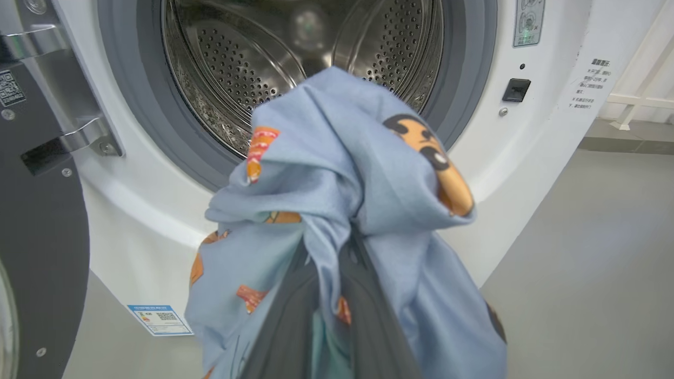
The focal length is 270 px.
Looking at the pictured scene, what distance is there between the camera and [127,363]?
43.4 centimetres

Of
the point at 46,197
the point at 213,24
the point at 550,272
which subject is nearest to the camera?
the point at 46,197

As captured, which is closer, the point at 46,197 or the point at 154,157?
the point at 46,197

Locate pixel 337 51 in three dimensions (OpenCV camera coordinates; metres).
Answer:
(0.000, -0.283, 0.533)

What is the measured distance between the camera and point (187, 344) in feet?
1.531

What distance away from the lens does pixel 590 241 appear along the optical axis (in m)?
0.711

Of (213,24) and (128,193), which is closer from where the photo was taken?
(128,193)

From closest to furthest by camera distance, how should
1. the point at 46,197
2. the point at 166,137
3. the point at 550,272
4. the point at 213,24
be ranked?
the point at 46,197 < the point at 166,137 < the point at 213,24 < the point at 550,272

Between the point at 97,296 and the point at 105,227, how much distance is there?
351mm

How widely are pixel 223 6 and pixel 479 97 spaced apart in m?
0.479

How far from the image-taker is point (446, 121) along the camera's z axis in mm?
262

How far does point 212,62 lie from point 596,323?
3.138 ft

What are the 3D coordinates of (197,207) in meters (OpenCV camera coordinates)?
(-0.158, 0.021, 0.301)

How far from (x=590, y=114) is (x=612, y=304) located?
581mm

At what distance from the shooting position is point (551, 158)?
280 mm

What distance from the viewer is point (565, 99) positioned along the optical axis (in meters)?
0.237

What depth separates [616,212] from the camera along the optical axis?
2.682ft

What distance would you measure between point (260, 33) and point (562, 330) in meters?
0.840

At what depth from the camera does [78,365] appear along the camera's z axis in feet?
1.377

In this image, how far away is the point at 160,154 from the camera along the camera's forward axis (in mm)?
256

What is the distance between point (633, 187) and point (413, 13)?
1077 mm

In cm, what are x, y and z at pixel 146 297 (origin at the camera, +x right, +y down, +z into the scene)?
(-26.9, 15.3, 37.0)
